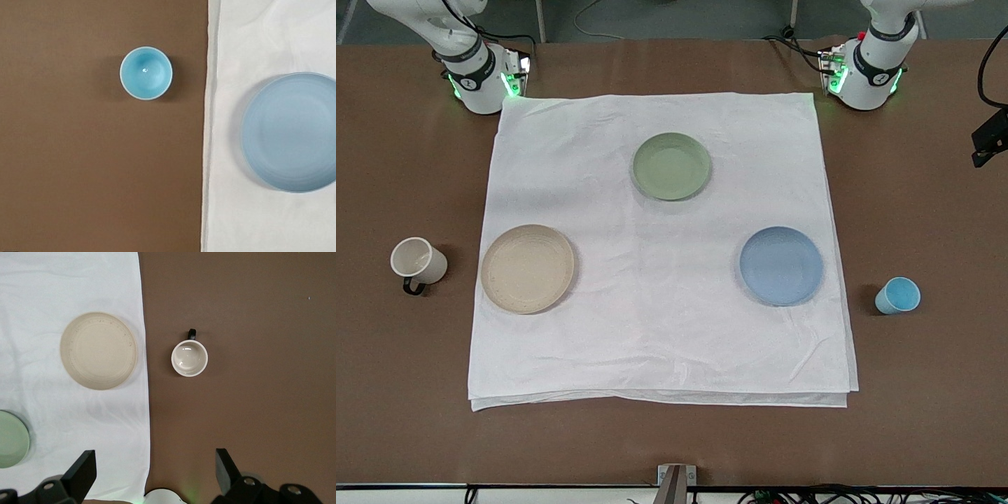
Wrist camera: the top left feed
Prompt: Width across the cup @ (146, 73), please. Round it.
Response: 3 inches

Prompt: At what distance from the camera does the cup @ (146, 73) appear? Round it.
Response: 23 inches

